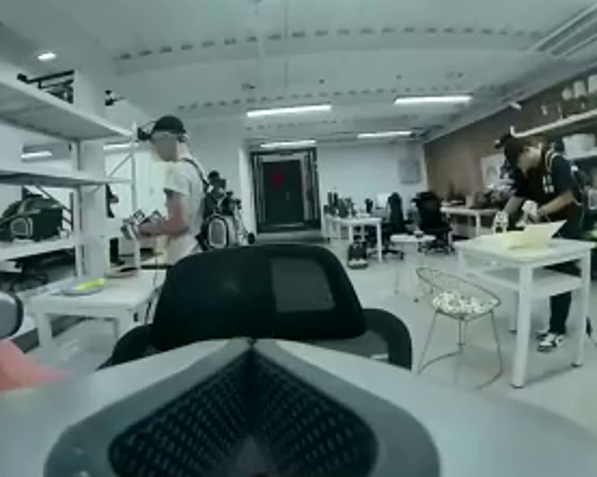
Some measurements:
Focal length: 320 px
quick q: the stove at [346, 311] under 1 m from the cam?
This photo doesn't show any stove.
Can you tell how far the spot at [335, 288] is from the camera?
About 0.55 m.
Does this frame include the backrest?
yep
